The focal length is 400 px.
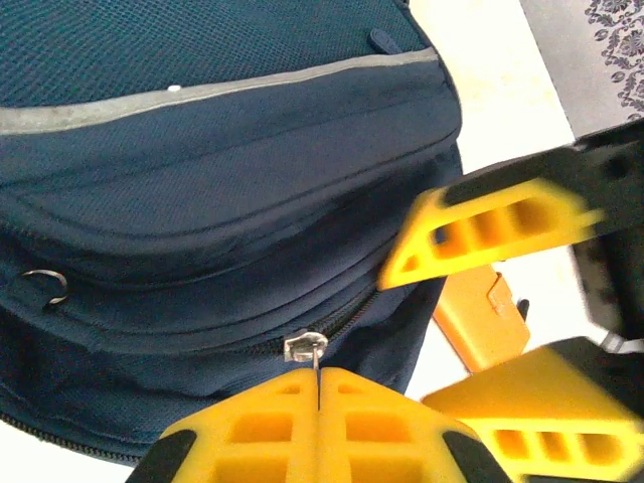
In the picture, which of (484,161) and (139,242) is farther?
(484,161)

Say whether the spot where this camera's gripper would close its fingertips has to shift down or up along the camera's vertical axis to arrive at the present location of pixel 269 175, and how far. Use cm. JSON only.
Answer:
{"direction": "up", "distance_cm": 5.7}

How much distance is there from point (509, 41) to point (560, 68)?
5.86 inches

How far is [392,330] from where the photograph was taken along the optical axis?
6.80 inches

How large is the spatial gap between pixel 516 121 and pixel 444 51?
124 millimetres

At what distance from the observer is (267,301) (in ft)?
0.418

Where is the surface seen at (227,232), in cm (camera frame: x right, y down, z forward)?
(-2.7, -0.4, 12.2)

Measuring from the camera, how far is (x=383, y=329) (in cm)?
17.3

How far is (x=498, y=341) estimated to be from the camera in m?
0.327

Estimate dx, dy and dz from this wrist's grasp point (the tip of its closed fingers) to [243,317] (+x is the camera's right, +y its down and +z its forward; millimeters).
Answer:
(-23, -12, 30)

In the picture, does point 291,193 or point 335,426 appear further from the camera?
point 291,193

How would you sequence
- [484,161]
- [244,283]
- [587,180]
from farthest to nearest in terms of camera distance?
[484,161], [244,283], [587,180]

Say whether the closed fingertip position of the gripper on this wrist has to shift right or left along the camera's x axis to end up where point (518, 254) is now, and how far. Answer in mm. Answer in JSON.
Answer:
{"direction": "right", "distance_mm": 60}

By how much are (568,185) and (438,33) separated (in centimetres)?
36.0

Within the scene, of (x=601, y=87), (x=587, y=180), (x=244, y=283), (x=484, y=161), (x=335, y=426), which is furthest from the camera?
(x=601, y=87)

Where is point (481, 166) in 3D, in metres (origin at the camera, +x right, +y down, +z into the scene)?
(0.166, -0.079, 0.395)

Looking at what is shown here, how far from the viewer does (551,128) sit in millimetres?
493

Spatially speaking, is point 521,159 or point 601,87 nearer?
point 521,159

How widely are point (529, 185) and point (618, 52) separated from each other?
0.579 m

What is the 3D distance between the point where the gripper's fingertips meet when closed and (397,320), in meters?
0.089

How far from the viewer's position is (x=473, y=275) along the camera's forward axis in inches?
12.84

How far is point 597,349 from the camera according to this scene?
0.477 feet

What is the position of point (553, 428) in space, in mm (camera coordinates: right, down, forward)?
(71, 55, 117)

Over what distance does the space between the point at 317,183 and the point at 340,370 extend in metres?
0.074

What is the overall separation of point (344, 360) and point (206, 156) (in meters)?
0.097

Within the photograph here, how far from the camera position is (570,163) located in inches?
4.17

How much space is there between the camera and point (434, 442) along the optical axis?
0.201 ft
